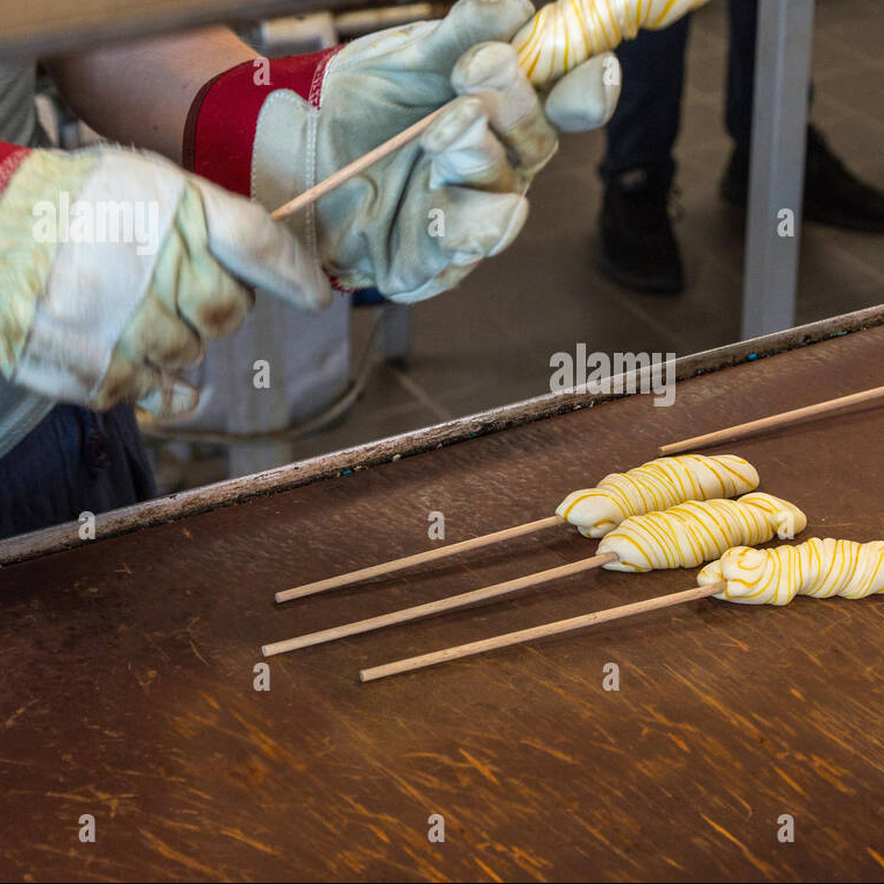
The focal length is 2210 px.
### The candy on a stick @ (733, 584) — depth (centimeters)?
119.2 centimeters

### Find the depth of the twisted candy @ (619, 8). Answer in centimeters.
105.8 centimeters

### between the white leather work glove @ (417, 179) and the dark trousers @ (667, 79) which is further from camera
the dark trousers

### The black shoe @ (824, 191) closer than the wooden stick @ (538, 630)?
no

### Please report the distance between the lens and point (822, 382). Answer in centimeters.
139.5 centimeters

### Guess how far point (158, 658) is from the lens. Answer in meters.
1.151 meters

